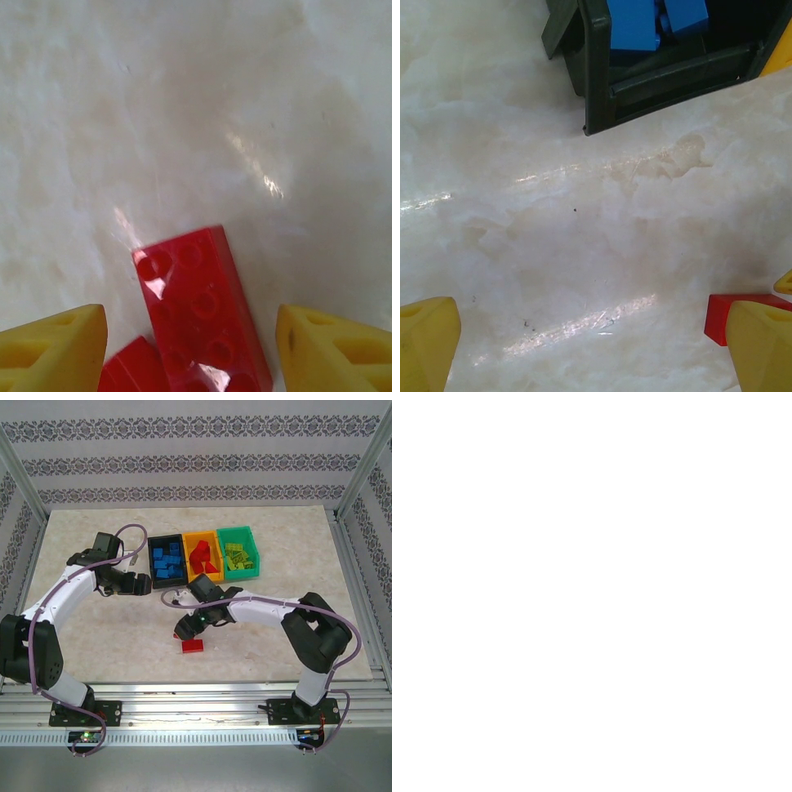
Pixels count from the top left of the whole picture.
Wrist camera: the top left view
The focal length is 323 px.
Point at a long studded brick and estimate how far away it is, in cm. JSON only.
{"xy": [201, 314], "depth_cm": 10.6}
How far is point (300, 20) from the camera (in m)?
0.119
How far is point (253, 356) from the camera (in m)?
0.105
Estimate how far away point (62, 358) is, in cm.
6.4
